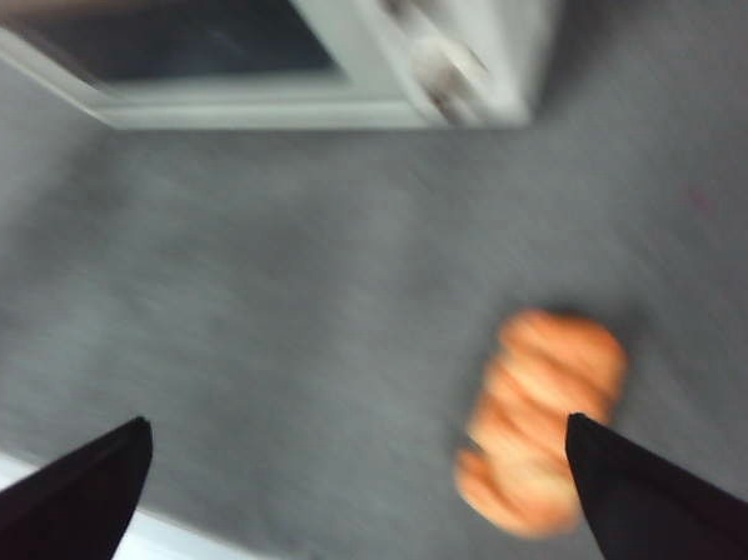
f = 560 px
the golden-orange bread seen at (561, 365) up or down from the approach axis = down
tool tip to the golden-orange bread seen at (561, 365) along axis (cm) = 13.5
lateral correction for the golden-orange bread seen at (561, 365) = right
